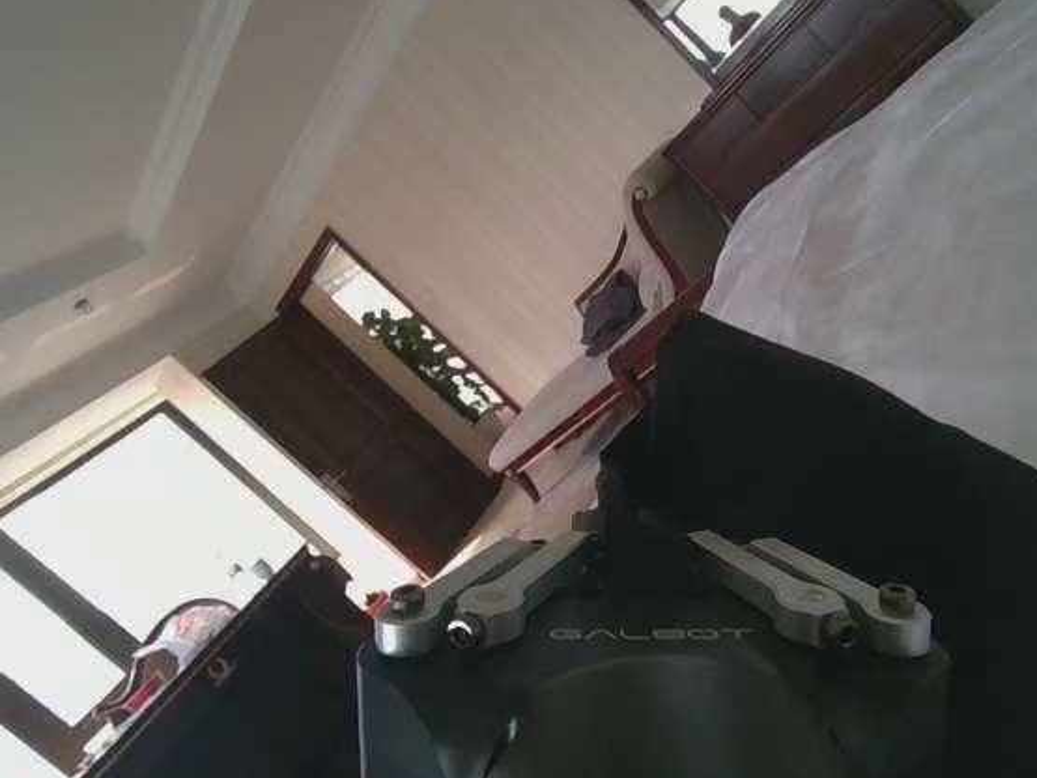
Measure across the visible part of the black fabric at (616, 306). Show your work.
Physical size ~ 39.1 cm
Endpoints: (582, 341), (636, 287)
Apparent size = sqrt((636 - 582)**2 + (341 - 287)**2) = 76 px
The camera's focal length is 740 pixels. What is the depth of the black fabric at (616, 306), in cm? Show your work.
Distance from the camera = focal length * physical size / apparent size = 740 * 39.1 / 76 = 380.7 cm
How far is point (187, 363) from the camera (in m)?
4.62
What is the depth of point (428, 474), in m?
5.10
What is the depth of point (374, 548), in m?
4.80
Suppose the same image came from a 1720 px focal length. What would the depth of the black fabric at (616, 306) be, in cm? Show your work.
Distance from the camera = focal length * physical size / apparent size = 1720 * 39.1 / 76 = 884.9 cm
